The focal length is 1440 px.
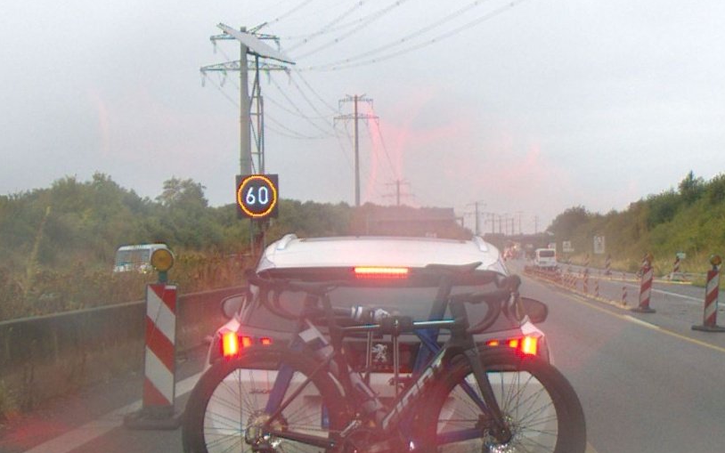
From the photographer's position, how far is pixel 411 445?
579 cm

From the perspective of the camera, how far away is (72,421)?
42.1 feet

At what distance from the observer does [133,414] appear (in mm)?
12872

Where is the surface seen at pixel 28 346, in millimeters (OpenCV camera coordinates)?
(-3221, 1107, 14040)

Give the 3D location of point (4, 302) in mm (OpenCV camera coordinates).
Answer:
(-3785, 768, 15411)

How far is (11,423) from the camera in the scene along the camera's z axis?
495 inches

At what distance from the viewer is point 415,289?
5997 millimetres

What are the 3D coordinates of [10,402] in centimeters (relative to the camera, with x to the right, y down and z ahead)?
(-307, 147, 1270)

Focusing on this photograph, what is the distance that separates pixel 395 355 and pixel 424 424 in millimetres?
364

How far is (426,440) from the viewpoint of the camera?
602 centimetres

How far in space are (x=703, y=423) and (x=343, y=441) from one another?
7.29m

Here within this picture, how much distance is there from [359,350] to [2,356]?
7.67 meters

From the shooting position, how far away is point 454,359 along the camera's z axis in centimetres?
588

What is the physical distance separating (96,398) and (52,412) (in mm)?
1878

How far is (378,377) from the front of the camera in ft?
20.7

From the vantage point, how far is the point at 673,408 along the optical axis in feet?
46.1
